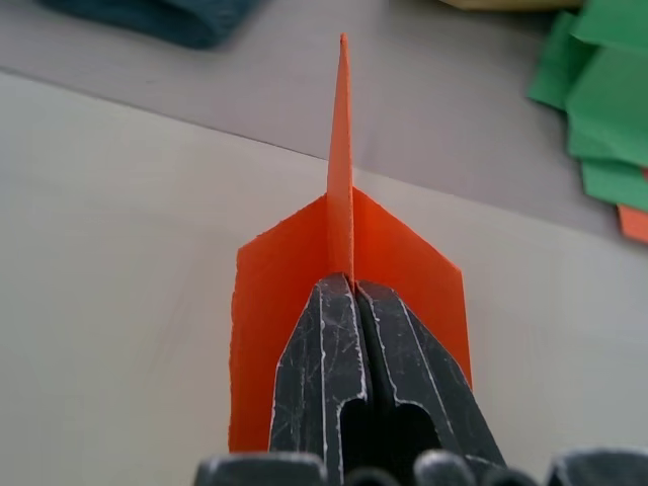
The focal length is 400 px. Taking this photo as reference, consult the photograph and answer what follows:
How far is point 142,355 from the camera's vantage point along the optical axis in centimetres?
17.7

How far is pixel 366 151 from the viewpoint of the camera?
0.261 meters

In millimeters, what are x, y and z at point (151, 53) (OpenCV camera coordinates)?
(-118, -128, 268)

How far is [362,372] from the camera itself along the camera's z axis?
61 mm

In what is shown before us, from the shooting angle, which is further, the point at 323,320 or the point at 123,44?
the point at 123,44

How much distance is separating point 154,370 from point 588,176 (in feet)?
0.985

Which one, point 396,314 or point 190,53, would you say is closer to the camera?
point 396,314

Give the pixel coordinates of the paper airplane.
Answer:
(344, 252)

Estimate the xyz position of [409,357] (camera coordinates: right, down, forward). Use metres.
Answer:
(0.014, 0.019, 0.065)

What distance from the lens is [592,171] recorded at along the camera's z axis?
27.9 centimetres

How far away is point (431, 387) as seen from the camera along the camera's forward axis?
61 mm

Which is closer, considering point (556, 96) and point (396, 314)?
point (396, 314)

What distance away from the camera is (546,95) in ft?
1.002

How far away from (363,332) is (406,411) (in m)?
0.017

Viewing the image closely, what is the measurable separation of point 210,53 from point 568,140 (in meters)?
0.265

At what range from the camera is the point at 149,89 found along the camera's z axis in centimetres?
25.2

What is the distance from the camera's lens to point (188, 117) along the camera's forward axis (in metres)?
0.247
